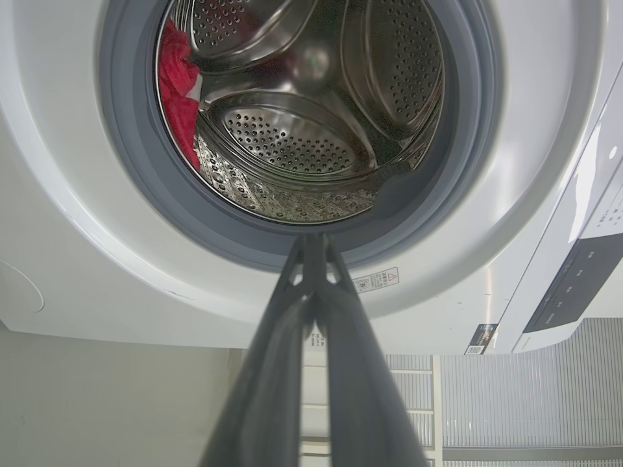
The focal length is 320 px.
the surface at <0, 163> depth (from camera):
30 centimeters.
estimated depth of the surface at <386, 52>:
56 centimeters.
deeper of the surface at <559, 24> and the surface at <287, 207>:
The surface at <287, 207>.
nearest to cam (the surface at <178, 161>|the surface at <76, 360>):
The surface at <178, 161>.
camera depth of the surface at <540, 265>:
34 centimeters.
